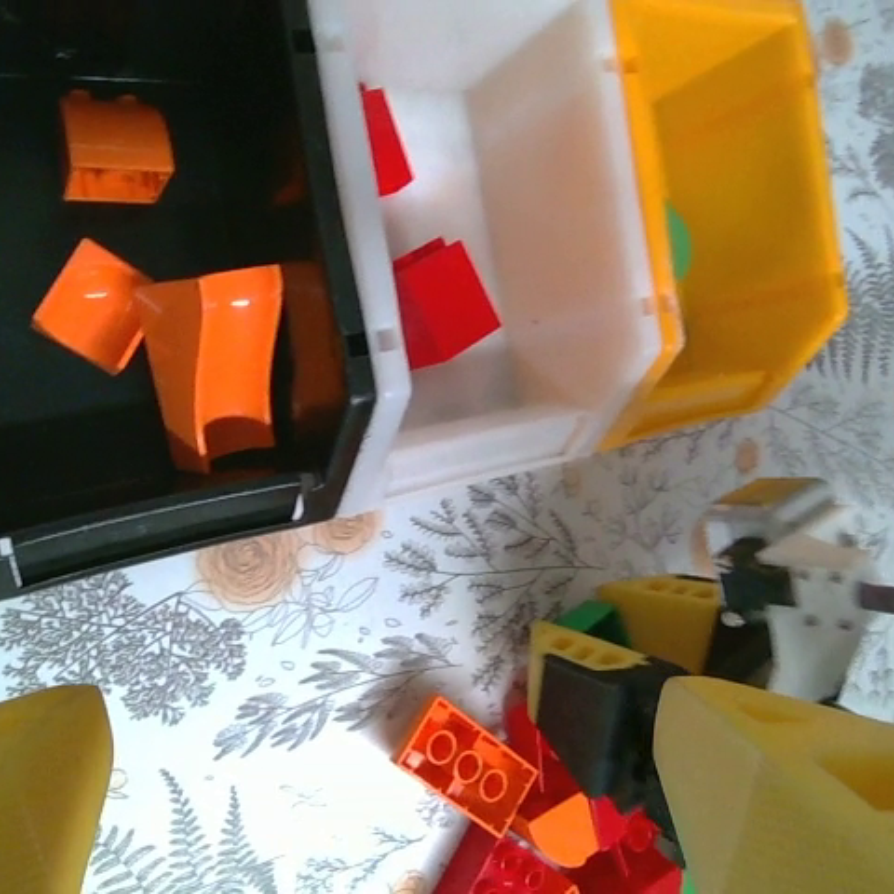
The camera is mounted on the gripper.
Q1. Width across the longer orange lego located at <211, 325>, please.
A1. 3.8 cm

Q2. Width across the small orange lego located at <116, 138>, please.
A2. 3.1 cm

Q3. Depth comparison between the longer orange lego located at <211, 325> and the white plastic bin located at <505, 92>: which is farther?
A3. the white plastic bin

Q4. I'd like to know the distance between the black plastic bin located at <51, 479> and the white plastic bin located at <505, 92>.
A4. 23.3 cm

